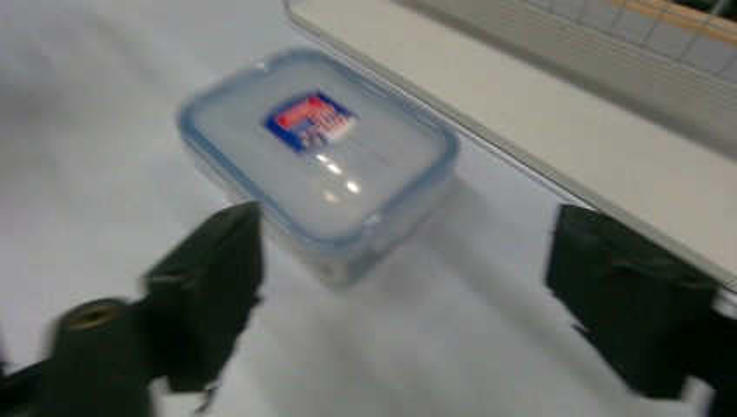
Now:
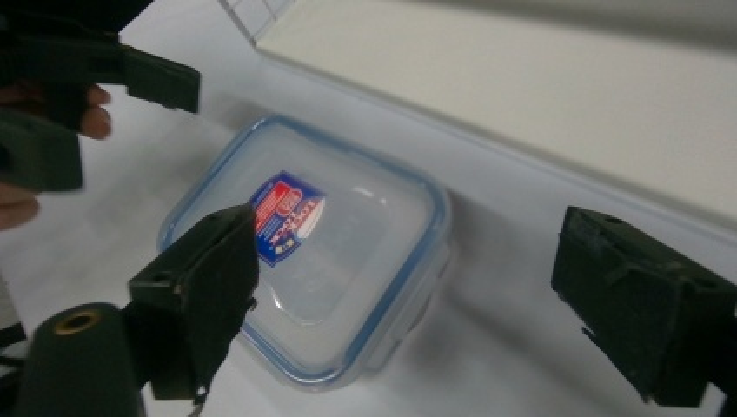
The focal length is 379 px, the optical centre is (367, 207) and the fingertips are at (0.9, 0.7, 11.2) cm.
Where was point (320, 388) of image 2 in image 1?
[325, 251]
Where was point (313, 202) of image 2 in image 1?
[343, 117]
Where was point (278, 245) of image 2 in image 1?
[305, 139]
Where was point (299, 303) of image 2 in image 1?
[318, 186]
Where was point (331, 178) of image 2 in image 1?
[361, 107]
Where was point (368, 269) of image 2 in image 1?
[384, 175]
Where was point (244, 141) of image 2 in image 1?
[278, 62]
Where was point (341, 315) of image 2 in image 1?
[355, 202]
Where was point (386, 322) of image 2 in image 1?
[388, 220]
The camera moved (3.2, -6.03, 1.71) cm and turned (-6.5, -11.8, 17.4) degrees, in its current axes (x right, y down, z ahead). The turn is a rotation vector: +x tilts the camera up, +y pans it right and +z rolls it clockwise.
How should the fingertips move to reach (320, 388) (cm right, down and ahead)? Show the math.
Same point in image 1: (325, 251)
Lens distortion: small
Without the rotation = (325, 251) rotated by (6.5, 11.8, -17.4) degrees = (411, 207)
Disparity in y = 207 - 388 = -181 px
Pixels from centre = 207 - 207 = 0 px
Depth = (focal length · move down - pixels from centre · move ahead) / disparity = (379 · (-6.03) - 0 · 1.71) / (-181) = (-2285.37 - 0) / (-181) = -2285.37 / (-181) = 12.6 cm
Right of the camera = (x - centre x) · depth / focal length = (320 - 367) · 12.6 / 379 = -1.6 cm
Down from the camera = (y - centre y) · depth / focal length = (388 - 207) · 12.6 / 379 = 6.0 cm
Offset = (right, down, depth) - fingertips = (-1.6, 6.0, 12.6) - (0.9, 0.7, 11.2) = (-2.5, 5.3, 1.4) cm
Is that point where the fingertips would close? no
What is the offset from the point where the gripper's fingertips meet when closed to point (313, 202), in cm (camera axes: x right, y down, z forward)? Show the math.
Same point in image 1: (343, 117)
Lens distortion: small
Without the rotation = (343, 117) rotated by (6.5, 11.8, -17.4) degrees = (387, 70)
Disparity in y = 70 - 202 = -132 px
Pixels from centre = 70 - 207 = -137 px
Depth = (focal length · move down - pixels from centre · move ahead) / disparity = (379 · (-6.03) - (-137) · 1.71) / (-132) = (-2285.37 - (-234.27)) / (-132) = -2051.1 / (-132) = 15.5 cm
Right of the camera = (x - centre x) · depth / focal length = (313 - 367) · 15.5 / 379 = -2.2 cm
Down from the camera = (y - centre y) · depth / focal length = (202 - 207) · 15.5 / 379 = -0.2 cm
Offset = (right, down, depth) - fingertips = (-2.2, -0.2, 15.5) - (0.9, 0.7, 11.2) = (-3.1, -0.9, 4.3) cm
Is that point where the fingertips would close? no
